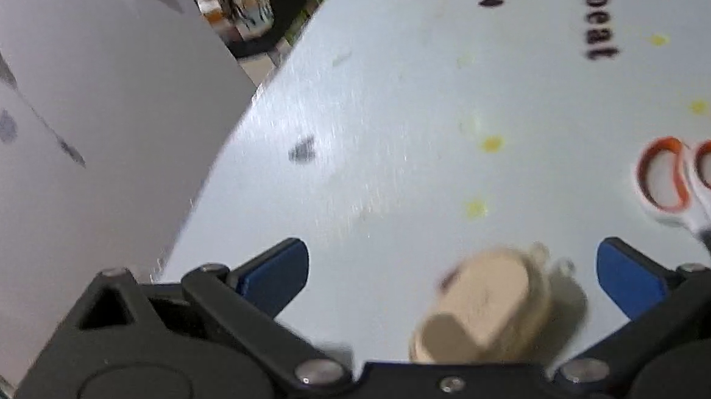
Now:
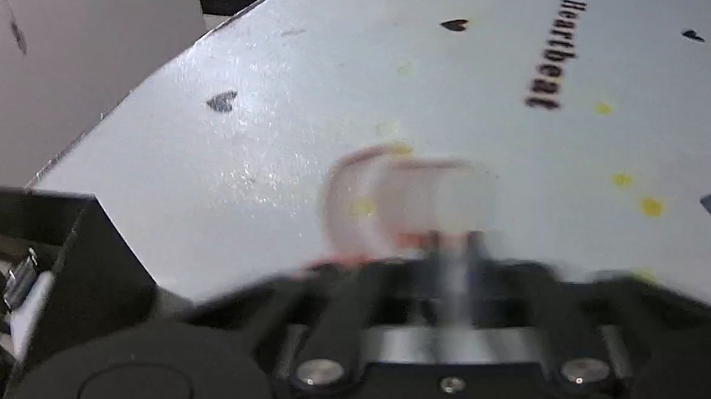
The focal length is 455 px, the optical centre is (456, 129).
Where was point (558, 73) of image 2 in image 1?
[605, 17]
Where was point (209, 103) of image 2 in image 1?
[292, 156]
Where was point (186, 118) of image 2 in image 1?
[276, 178]
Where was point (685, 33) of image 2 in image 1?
out of view
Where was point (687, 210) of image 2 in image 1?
out of view
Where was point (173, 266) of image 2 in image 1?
[320, 320]
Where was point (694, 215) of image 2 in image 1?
out of view
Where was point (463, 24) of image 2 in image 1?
out of view
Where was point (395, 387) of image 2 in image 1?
on the gripper
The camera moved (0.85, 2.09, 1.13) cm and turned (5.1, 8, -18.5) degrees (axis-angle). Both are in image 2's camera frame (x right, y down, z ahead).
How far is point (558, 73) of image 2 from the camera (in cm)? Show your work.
In image 1: (605, 17)
Lens distortion: too large to triangulate
Depth by eye ≈ 35.7 cm
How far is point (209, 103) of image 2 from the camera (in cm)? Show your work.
In image 1: (292, 156)
Lens distortion: too large to triangulate
Depth by eye ≈ 32.3 cm
